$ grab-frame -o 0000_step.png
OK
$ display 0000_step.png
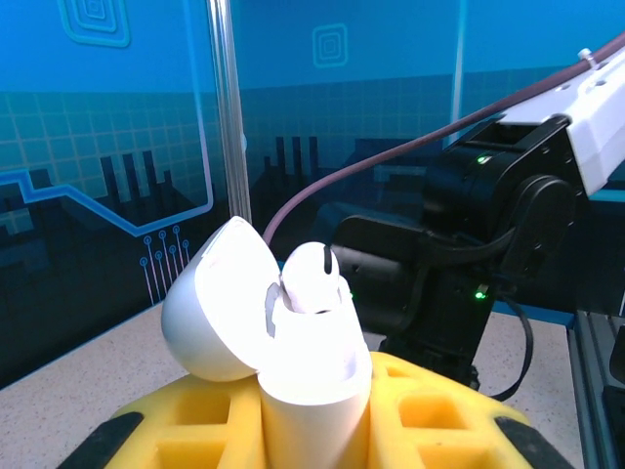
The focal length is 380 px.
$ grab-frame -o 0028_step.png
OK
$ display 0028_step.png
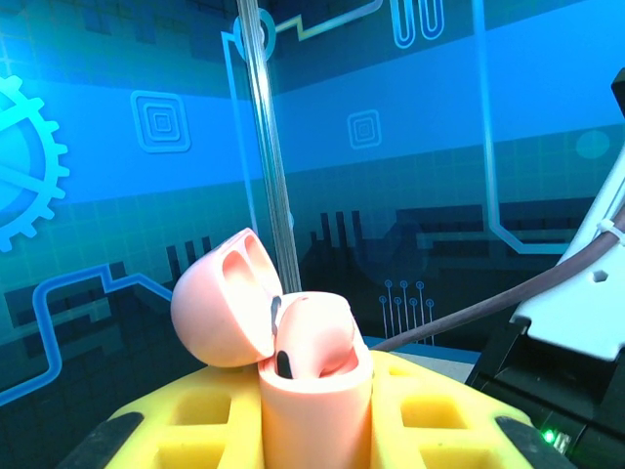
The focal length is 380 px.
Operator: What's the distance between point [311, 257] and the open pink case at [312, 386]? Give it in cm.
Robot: 91.0 cm
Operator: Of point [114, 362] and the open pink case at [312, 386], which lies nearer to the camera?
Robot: the open pink case at [312, 386]
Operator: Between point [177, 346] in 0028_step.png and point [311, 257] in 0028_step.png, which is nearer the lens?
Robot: point [177, 346] in 0028_step.png
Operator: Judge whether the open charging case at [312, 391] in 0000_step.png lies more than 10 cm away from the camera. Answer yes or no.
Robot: no
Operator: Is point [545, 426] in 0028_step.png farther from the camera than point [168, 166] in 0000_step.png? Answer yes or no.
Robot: no
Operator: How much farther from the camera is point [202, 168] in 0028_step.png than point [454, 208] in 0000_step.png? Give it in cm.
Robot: 58.9 cm
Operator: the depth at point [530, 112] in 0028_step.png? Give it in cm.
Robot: 64.0 cm
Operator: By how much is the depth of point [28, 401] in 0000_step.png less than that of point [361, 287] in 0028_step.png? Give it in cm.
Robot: 39.1 cm
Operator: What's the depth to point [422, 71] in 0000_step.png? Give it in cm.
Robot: 67.7 cm
